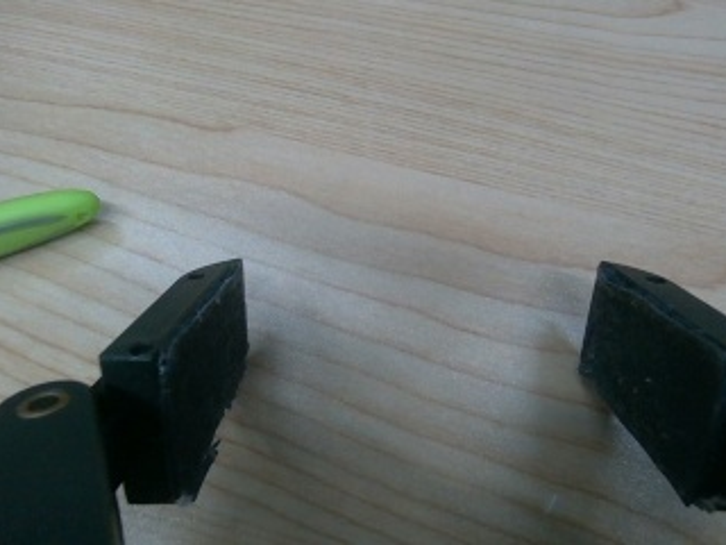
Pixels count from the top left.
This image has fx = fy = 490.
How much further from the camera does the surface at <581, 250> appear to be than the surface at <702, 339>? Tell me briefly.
Around 5.3 centimetres, I think.
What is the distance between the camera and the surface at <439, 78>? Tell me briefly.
About 14.6 centimetres.
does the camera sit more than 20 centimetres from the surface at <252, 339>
Nope.
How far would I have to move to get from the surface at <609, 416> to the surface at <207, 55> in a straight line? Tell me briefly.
About 14.6 centimetres.
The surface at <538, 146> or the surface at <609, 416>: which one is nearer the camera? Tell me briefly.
Should be the surface at <609, 416>.
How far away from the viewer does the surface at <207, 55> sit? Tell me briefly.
The depth is 15.1 centimetres.
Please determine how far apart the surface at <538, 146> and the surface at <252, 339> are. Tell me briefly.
It comes to 9.0 centimetres.
